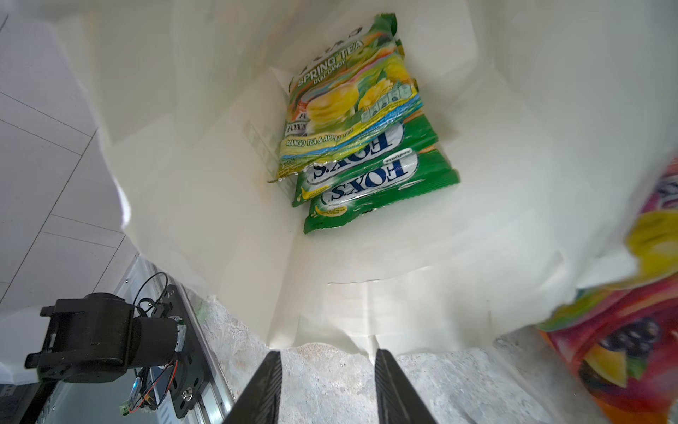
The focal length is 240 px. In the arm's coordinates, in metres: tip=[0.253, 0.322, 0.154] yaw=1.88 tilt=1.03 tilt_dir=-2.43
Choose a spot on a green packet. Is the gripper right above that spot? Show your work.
Green packet: at (420, 172)
Going straight down, the gripper lands at: (413, 354)
Offset right in the image ≈ 0.039 m
Offset up in the image ≈ 0.126 m
Image right, in the arm's axes = (cos(yaw), sin(yaw)) = (cos(1.88), sin(1.88)) = (-0.304, 0.953)
Image up, in the arm's axes = (-sin(yaw), cos(yaw)) = (-0.953, -0.304)
Move = offset right * image right + offset up * image up = 0.039 * (-0.304, 0.953) + 0.126 * (-0.953, -0.304) = (-0.132, -0.001) m
New position = tip + move = (0.253, 0.322) + (-0.132, -0.001) = (0.121, 0.321) m
Length of the move = sqrt((-0.132)^2 + (-0.001)^2) = 0.132 m
Lined up (within 0.02 m)? 0.132 >= 0.02, so no
